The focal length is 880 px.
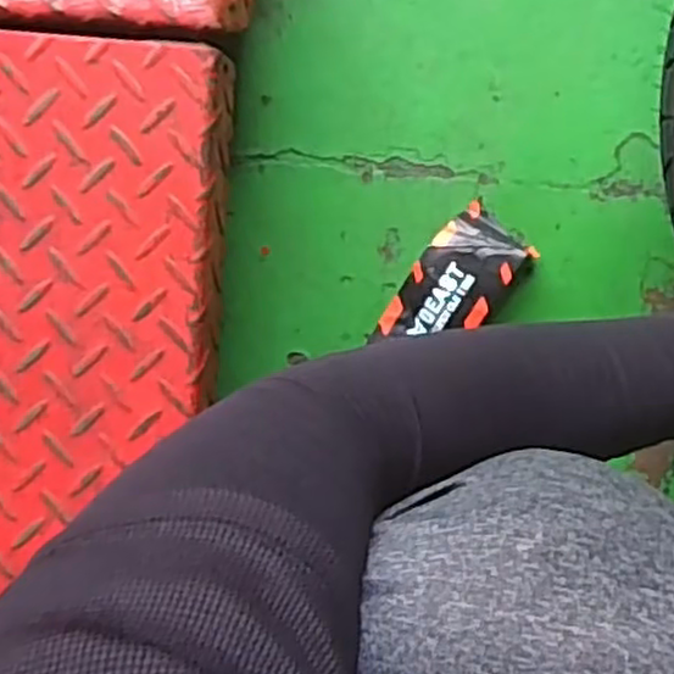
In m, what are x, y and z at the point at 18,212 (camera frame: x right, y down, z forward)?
(-0.179, -0.071, 0.519)

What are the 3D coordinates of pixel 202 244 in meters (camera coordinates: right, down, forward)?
(-0.075, -0.053, 0.510)

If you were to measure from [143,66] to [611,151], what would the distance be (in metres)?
0.319

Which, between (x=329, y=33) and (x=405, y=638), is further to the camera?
(x=329, y=33)

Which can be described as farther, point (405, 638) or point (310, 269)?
point (310, 269)

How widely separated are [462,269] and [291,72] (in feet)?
0.616

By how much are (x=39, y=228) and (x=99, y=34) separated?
11.4 cm

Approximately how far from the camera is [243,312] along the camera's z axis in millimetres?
659

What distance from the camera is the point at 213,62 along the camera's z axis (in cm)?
49.8

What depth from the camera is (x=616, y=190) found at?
60.8 cm

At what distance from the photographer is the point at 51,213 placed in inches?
20.33

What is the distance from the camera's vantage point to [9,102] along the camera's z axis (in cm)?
51.2

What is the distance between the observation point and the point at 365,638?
283 mm

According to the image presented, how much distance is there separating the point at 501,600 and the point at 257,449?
9.3 cm

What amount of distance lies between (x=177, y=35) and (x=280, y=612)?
14.81 inches

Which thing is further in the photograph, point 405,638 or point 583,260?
point 583,260

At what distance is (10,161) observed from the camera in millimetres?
516

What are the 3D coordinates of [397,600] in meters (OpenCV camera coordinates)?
(0.020, 0.084, 0.281)

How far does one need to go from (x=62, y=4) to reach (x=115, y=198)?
110mm

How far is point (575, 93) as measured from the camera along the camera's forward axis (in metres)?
0.605

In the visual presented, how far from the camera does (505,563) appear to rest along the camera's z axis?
265 mm
